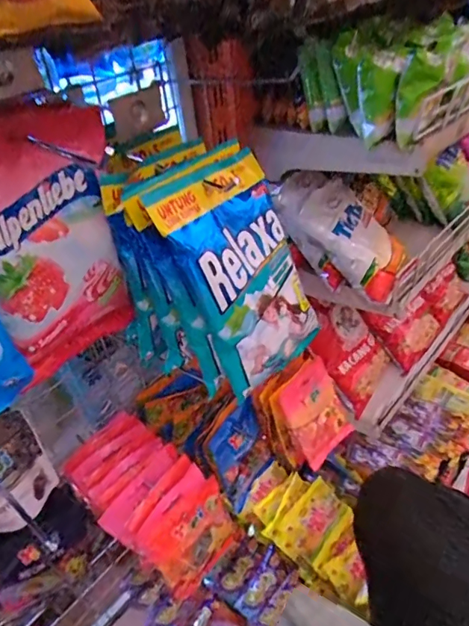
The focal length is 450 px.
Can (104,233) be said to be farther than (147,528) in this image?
No

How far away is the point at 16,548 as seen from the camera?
1.707 ft

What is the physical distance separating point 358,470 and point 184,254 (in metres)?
0.692

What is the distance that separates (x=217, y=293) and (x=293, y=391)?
0.308 meters

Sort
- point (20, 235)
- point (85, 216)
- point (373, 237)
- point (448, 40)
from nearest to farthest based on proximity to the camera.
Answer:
point (20, 235), point (85, 216), point (448, 40), point (373, 237)

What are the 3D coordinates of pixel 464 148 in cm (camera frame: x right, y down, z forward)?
(37.8, -27.1, 74.3)

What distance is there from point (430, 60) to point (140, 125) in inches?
11.21

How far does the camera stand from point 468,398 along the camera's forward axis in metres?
1.028

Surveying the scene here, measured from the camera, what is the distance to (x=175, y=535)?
52.3 cm

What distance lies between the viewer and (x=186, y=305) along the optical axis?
379 mm

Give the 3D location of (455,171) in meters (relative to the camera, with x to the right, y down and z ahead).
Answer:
(0.361, -0.232, 0.738)

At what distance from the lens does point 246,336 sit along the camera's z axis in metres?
0.382

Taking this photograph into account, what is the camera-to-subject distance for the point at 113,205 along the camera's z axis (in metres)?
0.369

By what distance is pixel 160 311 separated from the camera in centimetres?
40.5

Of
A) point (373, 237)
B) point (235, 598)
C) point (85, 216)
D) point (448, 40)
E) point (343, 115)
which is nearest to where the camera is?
point (85, 216)

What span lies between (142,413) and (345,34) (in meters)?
0.530

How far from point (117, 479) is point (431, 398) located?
2.572 feet

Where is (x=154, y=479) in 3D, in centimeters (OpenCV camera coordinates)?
(-9.8, 20.4, 55.4)

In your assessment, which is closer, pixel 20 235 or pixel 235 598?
pixel 20 235

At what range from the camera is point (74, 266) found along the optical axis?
1.204 ft

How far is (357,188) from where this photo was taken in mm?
731

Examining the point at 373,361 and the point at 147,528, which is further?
the point at 373,361

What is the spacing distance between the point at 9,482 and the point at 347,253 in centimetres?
46.9
